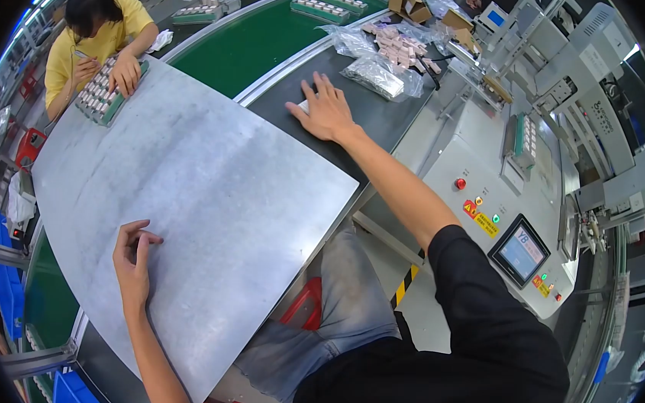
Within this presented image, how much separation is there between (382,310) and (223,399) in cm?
102.5

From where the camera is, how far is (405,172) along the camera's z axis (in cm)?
33.8

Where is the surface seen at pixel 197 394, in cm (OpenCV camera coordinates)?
(-21.8, 32.8, 25.4)

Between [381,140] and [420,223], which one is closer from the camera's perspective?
[420,223]

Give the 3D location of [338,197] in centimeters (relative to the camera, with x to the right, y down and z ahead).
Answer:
(2.7, -0.7, 39.3)

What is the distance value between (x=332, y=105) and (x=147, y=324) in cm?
50.5

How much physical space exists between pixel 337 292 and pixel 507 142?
608 mm

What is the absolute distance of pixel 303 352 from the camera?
1.507 ft

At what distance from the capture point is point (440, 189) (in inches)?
18.80

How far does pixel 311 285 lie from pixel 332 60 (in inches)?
33.09

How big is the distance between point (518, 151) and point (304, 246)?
0.528 metres

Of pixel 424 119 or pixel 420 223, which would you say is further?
pixel 424 119

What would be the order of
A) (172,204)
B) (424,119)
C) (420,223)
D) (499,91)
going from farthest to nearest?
(424,119)
(499,91)
(172,204)
(420,223)

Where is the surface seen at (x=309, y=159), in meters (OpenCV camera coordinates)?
(-0.023, -0.073, 0.404)

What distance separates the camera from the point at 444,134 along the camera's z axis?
2.076 feet

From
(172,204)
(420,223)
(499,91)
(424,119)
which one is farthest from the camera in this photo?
(424,119)

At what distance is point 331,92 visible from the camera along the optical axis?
447mm

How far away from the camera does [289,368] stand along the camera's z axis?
16.93 inches

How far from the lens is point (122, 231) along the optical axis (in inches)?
10.00

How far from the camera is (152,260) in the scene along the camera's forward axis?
31.2cm

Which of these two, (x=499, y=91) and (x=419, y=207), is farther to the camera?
(x=499, y=91)

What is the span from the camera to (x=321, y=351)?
45.4 centimetres

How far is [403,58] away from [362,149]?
41.9cm
